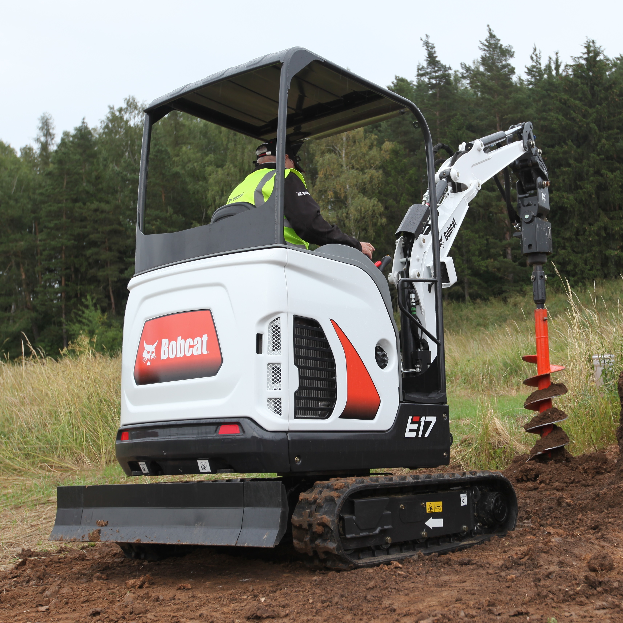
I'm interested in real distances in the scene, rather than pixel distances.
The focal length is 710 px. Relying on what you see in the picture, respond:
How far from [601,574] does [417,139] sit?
35.7 metres

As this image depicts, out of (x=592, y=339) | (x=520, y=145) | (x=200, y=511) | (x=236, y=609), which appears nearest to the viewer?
(x=236, y=609)

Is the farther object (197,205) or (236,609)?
(197,205)

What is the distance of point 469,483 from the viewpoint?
4186 millimetres

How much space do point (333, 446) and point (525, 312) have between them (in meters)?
25.7

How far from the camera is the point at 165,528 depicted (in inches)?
141

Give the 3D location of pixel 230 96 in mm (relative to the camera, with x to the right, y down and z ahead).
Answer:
(-520, -1380, 4564)

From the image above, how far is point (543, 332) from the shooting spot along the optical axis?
6018mm

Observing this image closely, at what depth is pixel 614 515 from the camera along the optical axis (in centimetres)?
428

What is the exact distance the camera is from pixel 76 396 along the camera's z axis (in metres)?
8.19

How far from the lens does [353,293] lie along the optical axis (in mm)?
3800

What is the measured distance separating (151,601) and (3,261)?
38.4 metres

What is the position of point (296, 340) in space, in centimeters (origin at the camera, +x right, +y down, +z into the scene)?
(-7, 14, 347)

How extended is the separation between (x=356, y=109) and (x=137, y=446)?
101 inches

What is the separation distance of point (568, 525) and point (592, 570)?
1.31 m

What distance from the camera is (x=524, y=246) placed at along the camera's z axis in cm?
635

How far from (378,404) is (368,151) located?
30.6 meters

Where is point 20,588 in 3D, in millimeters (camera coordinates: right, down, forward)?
(-1502, 1432, 3683)

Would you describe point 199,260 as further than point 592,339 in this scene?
No

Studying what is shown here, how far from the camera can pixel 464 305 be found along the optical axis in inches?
1265

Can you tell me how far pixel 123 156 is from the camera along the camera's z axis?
42109 millimetres

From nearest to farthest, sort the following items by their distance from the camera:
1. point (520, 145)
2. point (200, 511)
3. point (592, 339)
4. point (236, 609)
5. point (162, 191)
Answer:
point (236, 609)
point (200, 511)
point (520, 145)
point (592, 339)
point (162, 191)

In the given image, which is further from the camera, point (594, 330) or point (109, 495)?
point (594, 330)
